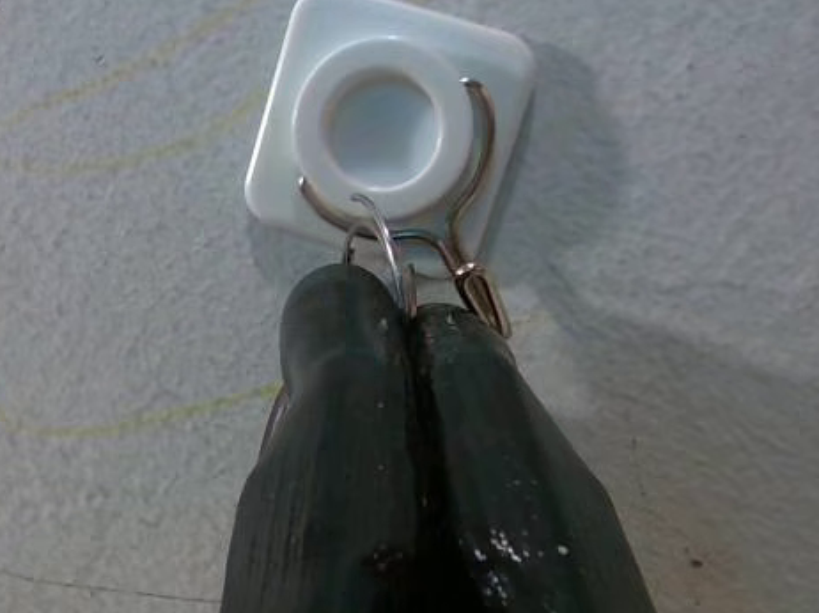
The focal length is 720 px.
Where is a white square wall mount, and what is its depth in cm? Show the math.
Position in the image: (367, 112)
Edge pixels: (270, 96), (507, 161)
Span in the image = √((507 - 270)² + (161 - 96)²) = 246 px
Real span ≈ 4.2 cm
Distance = focal length · real span / span in the image = 720 · 4.2 / 246 = 12.3 cm
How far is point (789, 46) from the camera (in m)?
0.12
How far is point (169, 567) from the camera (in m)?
0.15
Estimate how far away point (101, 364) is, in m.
0.14
